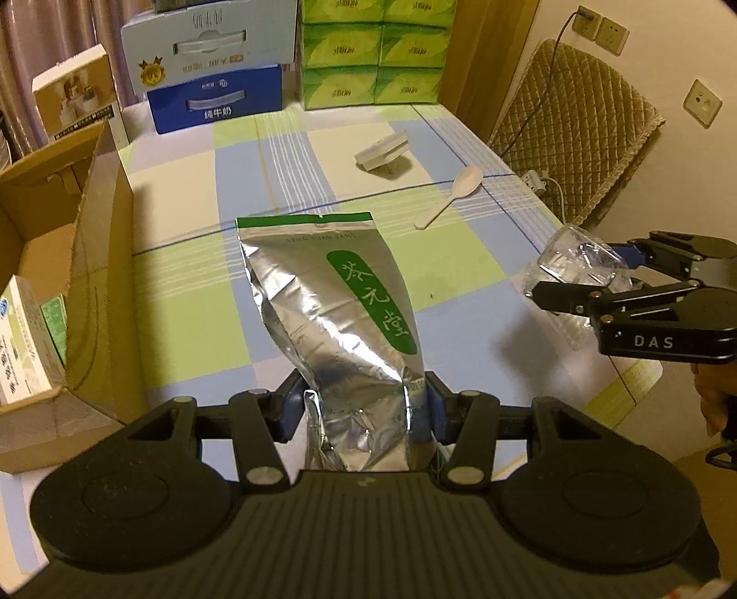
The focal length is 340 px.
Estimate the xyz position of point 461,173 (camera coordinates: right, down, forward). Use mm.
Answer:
(137, -173, 458)

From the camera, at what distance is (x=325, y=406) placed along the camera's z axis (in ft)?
0.41

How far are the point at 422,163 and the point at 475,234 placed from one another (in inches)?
5.79

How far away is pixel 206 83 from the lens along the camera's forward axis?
429 mm

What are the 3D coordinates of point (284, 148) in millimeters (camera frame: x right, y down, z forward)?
(-119, -214, 465)

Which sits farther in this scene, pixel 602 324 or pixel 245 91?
pixel 245 91

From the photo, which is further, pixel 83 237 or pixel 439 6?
pixel 439 6

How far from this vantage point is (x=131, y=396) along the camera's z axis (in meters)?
0.22

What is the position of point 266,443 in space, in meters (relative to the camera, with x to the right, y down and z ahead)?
(-0.023, 0.035, 0.072)

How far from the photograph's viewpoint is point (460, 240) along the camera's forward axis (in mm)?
403

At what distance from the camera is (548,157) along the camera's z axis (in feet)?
2.66

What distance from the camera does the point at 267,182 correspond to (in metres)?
0.42

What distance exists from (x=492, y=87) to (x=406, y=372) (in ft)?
3.58

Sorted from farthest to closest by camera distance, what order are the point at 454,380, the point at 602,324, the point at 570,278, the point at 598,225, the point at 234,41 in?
the point at 598,225 > the point at 234,41 > the point at 454,380 > the point at 570,278 > the point at 602,324

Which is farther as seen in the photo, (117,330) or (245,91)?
(245,91)

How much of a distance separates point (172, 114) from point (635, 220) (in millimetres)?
1071

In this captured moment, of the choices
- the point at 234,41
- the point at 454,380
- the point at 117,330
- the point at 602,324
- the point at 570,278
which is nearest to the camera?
the point at 602,324

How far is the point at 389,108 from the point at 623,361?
557mm

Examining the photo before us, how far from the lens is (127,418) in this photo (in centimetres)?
19.4

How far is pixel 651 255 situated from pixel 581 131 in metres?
0.74

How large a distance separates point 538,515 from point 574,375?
33.7cm

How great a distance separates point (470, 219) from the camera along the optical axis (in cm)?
42.7

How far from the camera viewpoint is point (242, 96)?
0.47 meters
